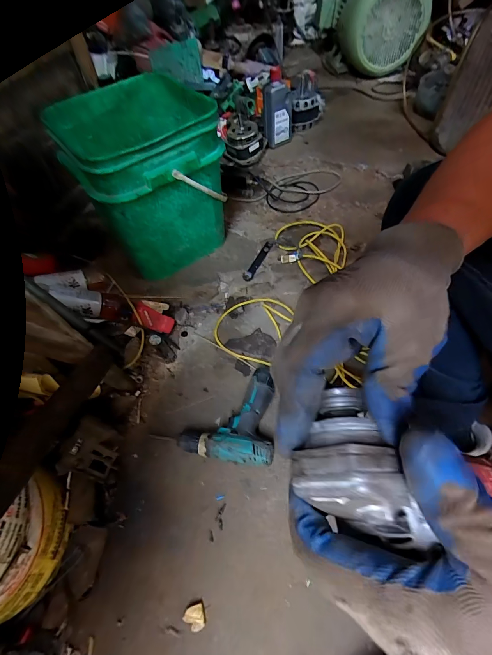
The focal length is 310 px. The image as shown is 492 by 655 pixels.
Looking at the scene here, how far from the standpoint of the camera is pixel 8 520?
39.6 cm

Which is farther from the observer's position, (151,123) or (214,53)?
(214,53)

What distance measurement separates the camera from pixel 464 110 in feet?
2.547

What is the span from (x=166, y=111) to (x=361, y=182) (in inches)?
22.94

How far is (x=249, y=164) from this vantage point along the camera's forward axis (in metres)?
0.933

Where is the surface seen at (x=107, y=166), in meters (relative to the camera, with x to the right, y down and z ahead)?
(-0.222, -0.259, 0.496)

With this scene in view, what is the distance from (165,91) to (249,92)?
365mm

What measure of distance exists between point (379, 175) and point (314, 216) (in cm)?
23.9

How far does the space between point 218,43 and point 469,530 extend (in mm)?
934

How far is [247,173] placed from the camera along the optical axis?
2.749 ft

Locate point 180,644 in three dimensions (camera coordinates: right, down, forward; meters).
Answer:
(-0.095, 0.463, 0.452)

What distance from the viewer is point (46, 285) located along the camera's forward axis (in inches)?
24.02

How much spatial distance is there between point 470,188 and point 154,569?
0.649 m

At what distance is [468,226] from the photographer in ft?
0.724

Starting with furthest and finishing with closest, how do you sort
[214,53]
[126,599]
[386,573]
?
[214,53]
[126,599]
[386,573]

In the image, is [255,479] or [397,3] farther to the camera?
[397,3]

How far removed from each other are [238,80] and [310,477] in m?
0.961

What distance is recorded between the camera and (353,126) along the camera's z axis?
94.6cm

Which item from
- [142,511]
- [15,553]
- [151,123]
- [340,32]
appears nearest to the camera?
[15,553]

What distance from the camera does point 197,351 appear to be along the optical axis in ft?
2.441

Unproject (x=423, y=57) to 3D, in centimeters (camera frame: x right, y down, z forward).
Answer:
(49.9, -75.9, 86.9)

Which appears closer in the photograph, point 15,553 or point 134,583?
point 15,553

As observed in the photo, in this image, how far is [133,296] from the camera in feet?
2.414
